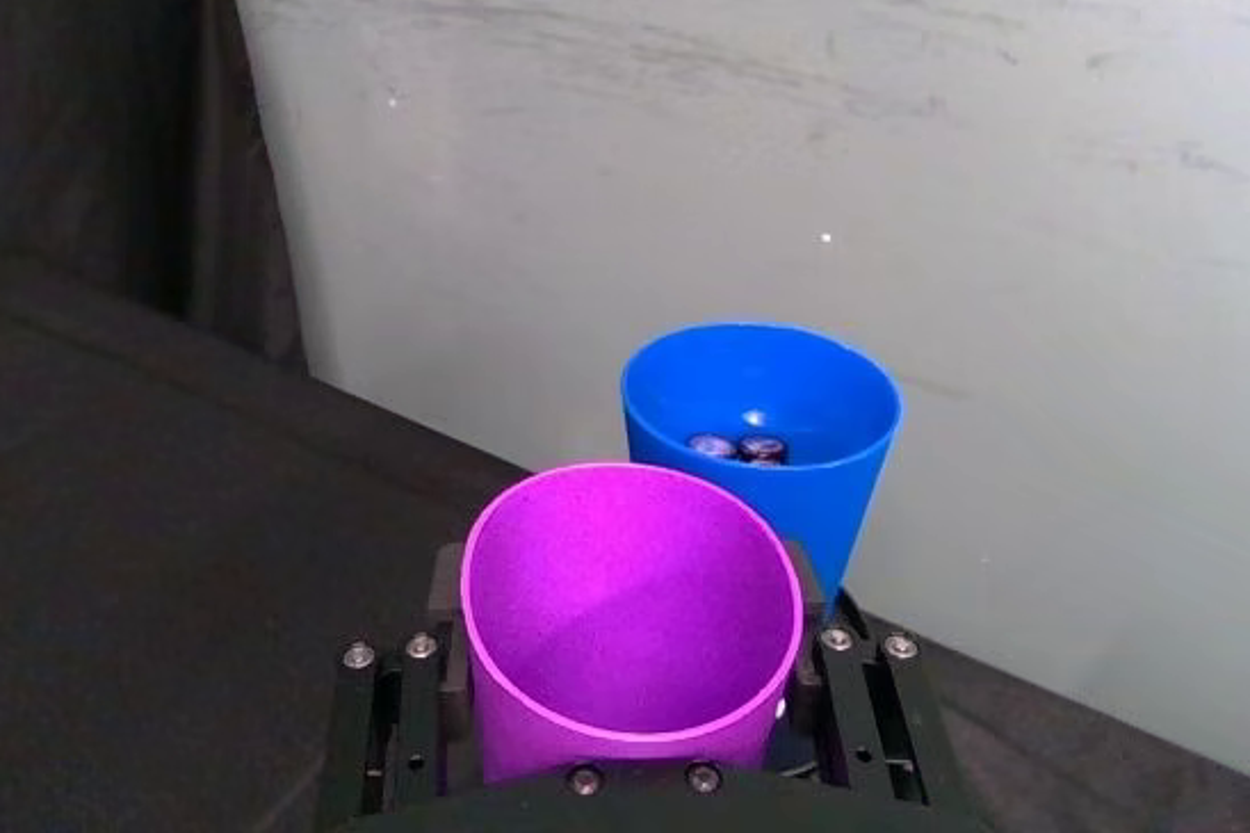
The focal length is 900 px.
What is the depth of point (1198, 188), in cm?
46.8
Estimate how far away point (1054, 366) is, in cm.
54.9
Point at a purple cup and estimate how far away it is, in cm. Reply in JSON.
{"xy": [630, 599], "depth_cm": 16.5}
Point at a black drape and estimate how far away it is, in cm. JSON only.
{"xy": [42, 81], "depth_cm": 72.5}
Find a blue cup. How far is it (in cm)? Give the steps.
Position in the image: (735, 382)
Edges: (656, 340), (869, 496)
Apparent size = √((869 - 656)² + (496 - 340)²) = 264 px
Physical size ≈ 6.3 cm
Depth = focal length × physical size / apparent size = 900 × 6.3 / 264 = 21.5 cm
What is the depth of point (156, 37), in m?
0.797
